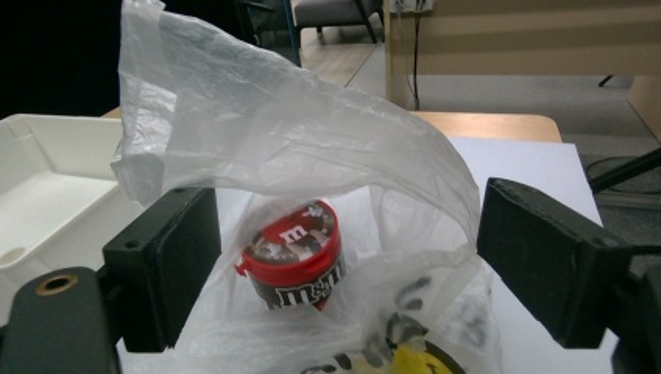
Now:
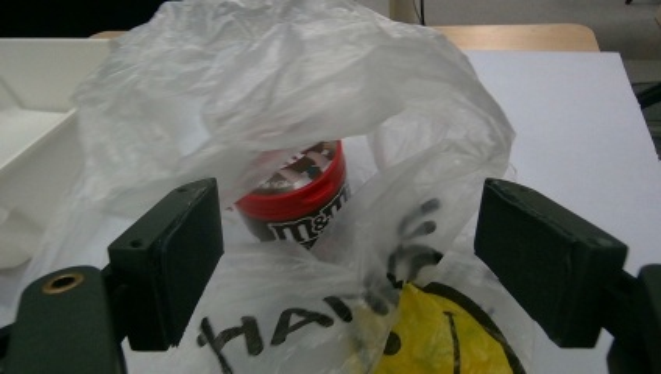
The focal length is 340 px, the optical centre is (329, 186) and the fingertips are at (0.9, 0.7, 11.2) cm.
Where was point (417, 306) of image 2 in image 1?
[405, 359]
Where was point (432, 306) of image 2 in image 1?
[418, 359]
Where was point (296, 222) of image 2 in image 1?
[299, 287]
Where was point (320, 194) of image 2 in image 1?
[320, 264]
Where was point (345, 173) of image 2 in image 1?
[340, 249]
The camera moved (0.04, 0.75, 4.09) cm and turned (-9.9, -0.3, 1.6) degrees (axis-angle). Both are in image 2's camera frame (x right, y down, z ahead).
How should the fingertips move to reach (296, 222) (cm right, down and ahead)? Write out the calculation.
Same point in image 1: (299, 287)
Lens distortion: small
Corrected for the turn = (299, 287) rotated by (9.9, 0.3, -1.6) degrees = (304, 226)
Disparity in x = 304 - 296 = 8 px, too small to triangulate
Estimated depth ≈ 16.4 cm
Right of the camera = (x - centre x) * depth / focal length = (296 - 329) * 16.4 / 340 = -1.6 cm
Down from the camera = (y - centre y) * depth / focal length = (222 - 186) * 16.4 / 340 = 1.7 cm
Offset = (right, down, depth) - fingertips = (-1.6, 1.7, 16.4) - (0.9, 0.7, 11.2) = (-2.5, 1.0, 5.2) cm
Is that point where the fingertips would close? no
